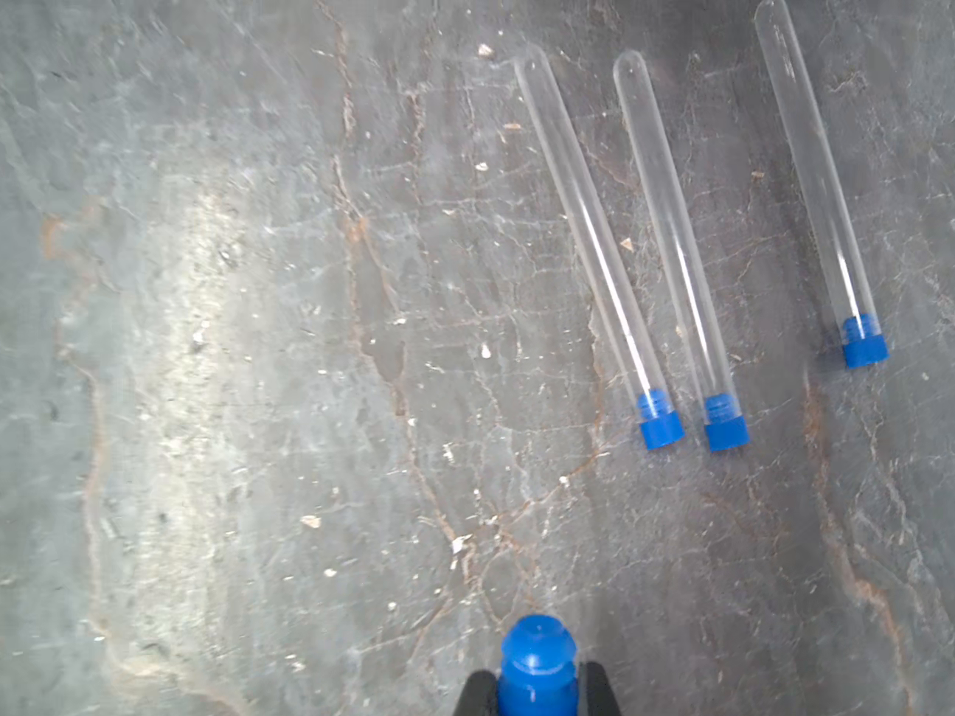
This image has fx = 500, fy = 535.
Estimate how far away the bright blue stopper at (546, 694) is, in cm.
9.0
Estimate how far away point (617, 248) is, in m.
0.21
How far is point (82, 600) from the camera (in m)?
0.17
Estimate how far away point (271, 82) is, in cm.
19.0
